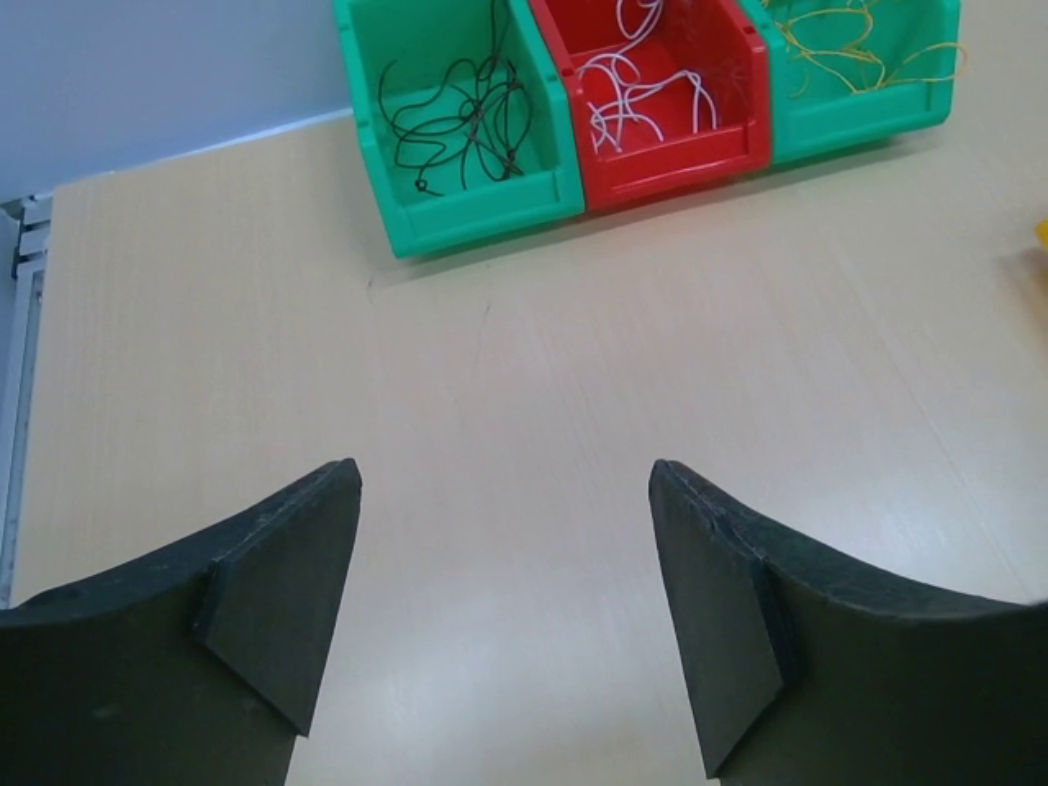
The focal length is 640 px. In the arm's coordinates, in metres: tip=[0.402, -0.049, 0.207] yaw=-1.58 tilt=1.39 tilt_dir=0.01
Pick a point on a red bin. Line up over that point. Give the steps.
Red bin: at (704, 36)
Where the gripper would land: (547, 619)
Gap right in the image ≈ 0.113 m
Gap up in the image ≈ 0.348 m
Image right, in the arm's axes = (cos(yaw), sin(yaw)) = (cos(-1.58), sin(-1.58)) = (-0.009, -1.000)
Image up, in the arm's axes = (-sin(yaw), cos(yaw)) = (1.000, -0.009)
Move = gap right × image right + gap up × image up = 0.113 × (-0.009, -1.000) + 0.348 × (1.000, -0.009) = (0.347, -0.116) m
Target = tip + move = (0.402, -0.049) + (0.347, -0.116) = (0.749, -0.165) m
Length of the move = √(0.347² + (-0.116)²) = 0.366 m
Lined up to begin with (within 0.02 m)? 0.366 ≥ 0.02, so no
